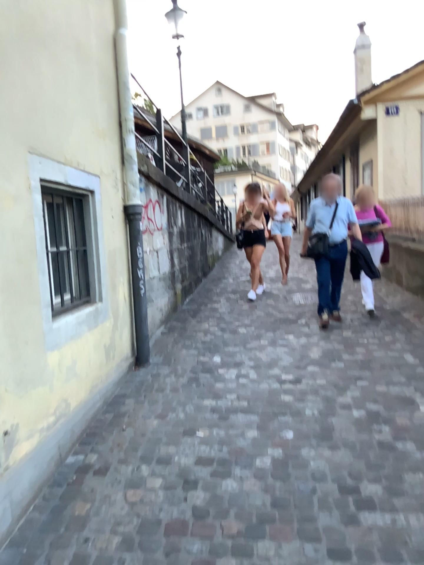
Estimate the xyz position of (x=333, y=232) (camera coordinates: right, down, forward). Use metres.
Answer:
(1.29, -0.47, 4.93)

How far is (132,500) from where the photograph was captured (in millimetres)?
2150

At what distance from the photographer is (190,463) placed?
2432 mm

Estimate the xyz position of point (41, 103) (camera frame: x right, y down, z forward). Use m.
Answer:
(-0.91, -0.92, 2.51)

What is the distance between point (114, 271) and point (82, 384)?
105 centimetres

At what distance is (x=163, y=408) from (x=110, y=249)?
1.28 m

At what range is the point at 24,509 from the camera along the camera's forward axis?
212 centimetres

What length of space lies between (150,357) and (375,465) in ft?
7.31

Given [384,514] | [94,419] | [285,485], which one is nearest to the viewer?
[384,514]

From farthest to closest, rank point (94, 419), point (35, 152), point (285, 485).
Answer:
point (94, 419), point (35, 152), point (285, 485)

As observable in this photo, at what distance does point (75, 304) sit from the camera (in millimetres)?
2990

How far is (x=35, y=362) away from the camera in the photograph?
2.26m

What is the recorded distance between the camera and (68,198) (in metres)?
2.99

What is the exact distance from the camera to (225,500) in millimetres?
2123

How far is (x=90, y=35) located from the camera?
3268 millimetres

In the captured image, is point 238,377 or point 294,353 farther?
point 294,353

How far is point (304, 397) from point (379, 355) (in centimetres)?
110

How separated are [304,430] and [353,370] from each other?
3.46ft

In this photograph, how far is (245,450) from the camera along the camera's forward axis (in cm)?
254

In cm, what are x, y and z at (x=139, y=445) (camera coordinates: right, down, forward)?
(-40, 95, 263)

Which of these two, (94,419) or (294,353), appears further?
(294,353)

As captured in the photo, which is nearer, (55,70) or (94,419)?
(55,70)

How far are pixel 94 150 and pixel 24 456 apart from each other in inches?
81.5
